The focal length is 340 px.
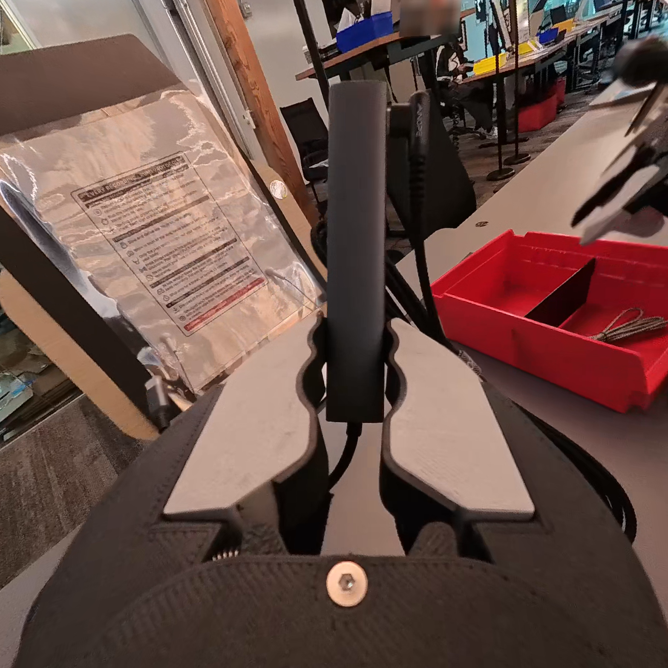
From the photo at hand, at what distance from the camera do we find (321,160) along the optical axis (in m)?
2.698

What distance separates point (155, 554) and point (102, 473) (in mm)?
2106

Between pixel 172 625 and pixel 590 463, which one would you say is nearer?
pixel 172 625

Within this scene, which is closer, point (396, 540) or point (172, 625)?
point (172, 625)

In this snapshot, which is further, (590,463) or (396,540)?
(396,540)

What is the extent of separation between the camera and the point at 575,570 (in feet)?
0.166

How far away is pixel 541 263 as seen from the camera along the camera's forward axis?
56.0 cm

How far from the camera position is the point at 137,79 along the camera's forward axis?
0.452 metres

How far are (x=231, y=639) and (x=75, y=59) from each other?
61.2 cm

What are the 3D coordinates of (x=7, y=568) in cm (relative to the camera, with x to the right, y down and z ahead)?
(-131.4, 95.4, 147.4)

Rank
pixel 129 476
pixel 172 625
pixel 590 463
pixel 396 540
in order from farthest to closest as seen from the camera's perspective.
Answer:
1. pixel 396 540
2. pixel 590 463
3. pixel 129 476
4. pixel 172 625

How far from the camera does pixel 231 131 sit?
444.5 centimetres

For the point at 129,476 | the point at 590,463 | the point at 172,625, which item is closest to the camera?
the point at 172,625

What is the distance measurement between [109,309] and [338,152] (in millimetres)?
356

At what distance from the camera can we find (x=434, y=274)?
758mm

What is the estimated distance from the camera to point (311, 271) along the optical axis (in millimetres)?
507

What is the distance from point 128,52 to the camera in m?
0.472

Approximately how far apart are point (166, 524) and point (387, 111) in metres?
0.135

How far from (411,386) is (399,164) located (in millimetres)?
731

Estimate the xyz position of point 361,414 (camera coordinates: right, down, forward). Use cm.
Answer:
(1.1, 2.9, 12.3)

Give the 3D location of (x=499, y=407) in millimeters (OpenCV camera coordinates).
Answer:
(42, 18, 82)

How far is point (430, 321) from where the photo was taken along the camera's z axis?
14.9 cm

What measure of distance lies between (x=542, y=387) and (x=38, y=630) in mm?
498
